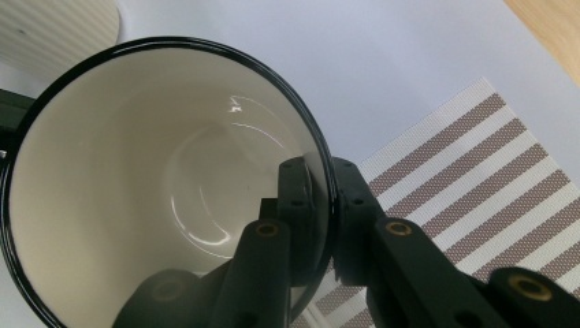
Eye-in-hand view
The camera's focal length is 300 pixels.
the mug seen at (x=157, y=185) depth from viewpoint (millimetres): 140
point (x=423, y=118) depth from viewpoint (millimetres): 216
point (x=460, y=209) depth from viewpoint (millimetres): 207
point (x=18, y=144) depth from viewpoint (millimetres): 66
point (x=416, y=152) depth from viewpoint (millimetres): 213
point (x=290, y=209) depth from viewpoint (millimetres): 76
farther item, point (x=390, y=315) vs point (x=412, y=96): point (x=412, y=96)
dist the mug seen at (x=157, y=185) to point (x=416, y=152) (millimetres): 170
